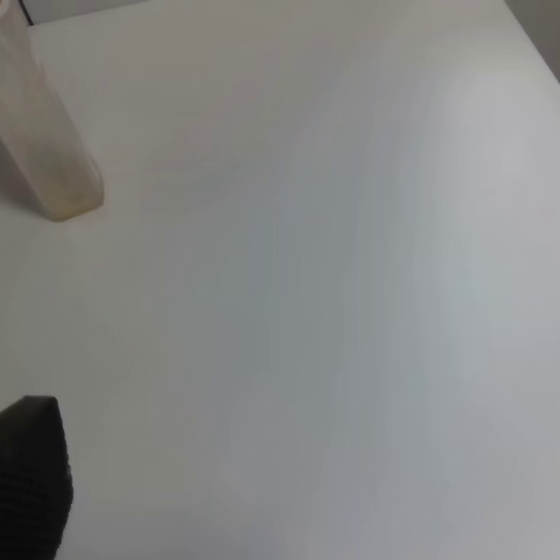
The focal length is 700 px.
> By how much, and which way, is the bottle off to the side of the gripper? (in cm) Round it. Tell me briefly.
Roughly 18cm to the left for the bottle.
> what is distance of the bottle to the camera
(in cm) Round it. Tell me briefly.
43cm from the camera.
